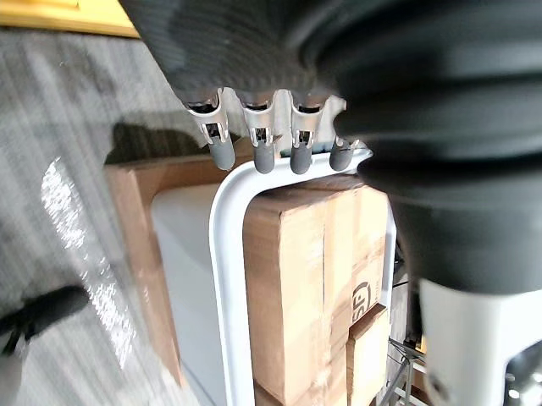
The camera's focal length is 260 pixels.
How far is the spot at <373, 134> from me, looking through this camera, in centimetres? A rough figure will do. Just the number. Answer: 6
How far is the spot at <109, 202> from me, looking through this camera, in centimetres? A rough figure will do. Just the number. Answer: 60
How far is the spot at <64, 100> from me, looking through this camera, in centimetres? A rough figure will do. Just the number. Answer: 51
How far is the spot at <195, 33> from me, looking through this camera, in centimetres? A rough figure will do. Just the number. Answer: 7
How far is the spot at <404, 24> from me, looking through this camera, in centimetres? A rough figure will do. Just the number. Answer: 5
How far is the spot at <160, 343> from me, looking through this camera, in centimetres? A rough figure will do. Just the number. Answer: 57
